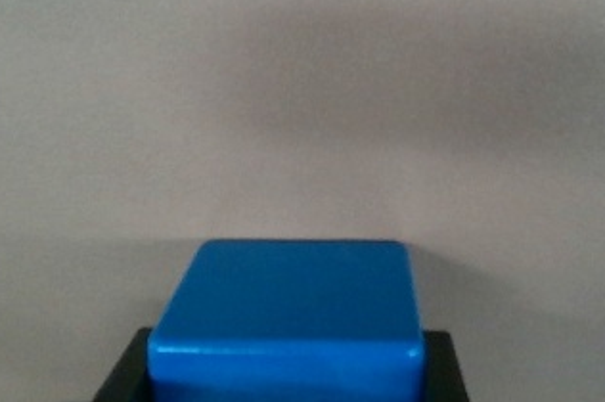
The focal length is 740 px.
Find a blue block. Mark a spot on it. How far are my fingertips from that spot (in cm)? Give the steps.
Where the fingertips would meet: at (298, 372), depth ≈ 16.4 cm
Blue block: at (286, 349), depth ≈ 13.3 cm
Ahead = object depth − fingertip depth = 13.3 − 16.4 = -3.1 cm
Right of the fingertips ≈ 0.0 cm
Down from the fingertips ≈ -1.5 cm
Straight-line distance = √(ahead² + right² + down²) = √((-3.1)² + 0.0² + (-1.5)²) = 3.4 cm
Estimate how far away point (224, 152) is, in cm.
17.4
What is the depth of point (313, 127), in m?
0.172
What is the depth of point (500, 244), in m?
0.177
